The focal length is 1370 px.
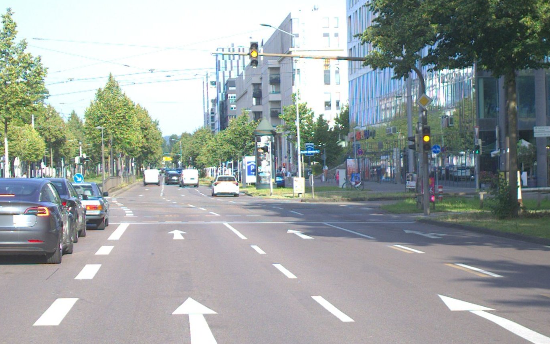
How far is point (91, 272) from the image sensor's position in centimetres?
2275

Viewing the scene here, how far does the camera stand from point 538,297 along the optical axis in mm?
17600

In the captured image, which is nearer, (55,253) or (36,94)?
(55,253)

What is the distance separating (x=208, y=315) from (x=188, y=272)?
24.6 feet

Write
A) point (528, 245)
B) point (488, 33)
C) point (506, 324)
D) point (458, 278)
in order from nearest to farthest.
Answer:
1. point (506, 324)
2. point (458, 278)
3. point (528, 245)
4. point (488, 33)

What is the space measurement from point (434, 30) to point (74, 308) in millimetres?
23848

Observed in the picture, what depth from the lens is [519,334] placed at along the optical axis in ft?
43.9

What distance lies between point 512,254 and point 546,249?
5.31ft

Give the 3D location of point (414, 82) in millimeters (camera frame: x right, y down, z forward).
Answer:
(3930, -2507, 38756)

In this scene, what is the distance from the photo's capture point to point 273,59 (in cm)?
4560

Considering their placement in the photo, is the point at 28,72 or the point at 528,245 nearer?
the point at 528,245

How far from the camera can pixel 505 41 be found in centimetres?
3857

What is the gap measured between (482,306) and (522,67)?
2310 cm

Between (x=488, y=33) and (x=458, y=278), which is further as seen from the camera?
(x=488, y=33)

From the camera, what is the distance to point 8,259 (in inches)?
866

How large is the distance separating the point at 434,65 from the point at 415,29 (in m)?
1.96

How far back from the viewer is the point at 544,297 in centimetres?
1767

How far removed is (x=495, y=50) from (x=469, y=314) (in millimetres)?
23615

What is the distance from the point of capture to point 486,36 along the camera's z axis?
36878 millimetres

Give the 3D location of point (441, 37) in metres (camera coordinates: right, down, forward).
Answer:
(4.55, -3.63, 37.46)

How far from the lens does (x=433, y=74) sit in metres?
38.9

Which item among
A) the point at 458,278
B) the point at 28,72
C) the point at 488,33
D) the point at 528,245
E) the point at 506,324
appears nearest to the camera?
the point at 506,324

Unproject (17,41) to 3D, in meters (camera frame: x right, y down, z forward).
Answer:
(-9.06, -4.57, 48.46)
